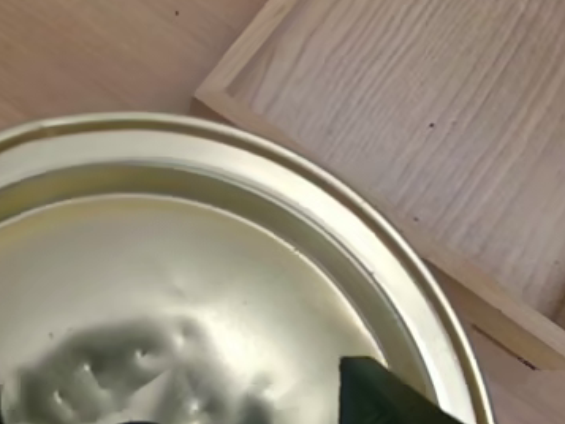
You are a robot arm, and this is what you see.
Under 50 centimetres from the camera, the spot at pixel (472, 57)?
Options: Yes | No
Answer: Yes
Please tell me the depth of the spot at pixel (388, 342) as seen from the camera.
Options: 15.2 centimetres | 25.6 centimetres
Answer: 15.2 centimetres
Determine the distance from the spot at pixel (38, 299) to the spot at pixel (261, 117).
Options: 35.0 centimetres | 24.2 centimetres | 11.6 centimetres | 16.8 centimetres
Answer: 11.6 centimetres
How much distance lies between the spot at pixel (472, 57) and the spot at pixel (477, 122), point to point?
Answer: 2.8 centimetres
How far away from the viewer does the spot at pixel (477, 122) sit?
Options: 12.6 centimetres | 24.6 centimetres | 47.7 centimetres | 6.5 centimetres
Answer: 24.6 centimetres
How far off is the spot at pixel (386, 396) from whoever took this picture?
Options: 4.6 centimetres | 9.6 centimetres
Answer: 9.6 centimetres
